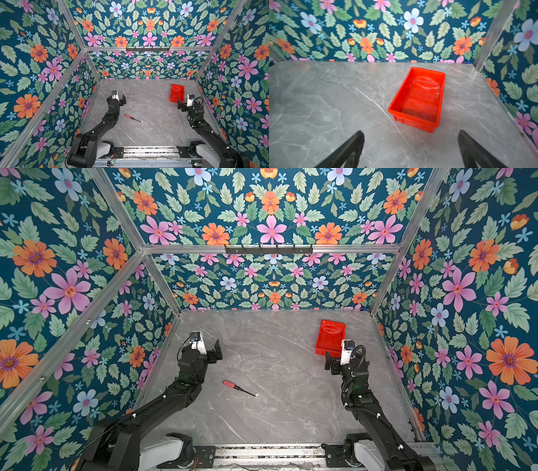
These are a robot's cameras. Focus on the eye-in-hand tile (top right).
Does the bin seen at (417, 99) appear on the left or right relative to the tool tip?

From what I can see, right.

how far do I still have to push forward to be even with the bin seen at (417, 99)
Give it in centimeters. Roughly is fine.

Close to 21 cm.

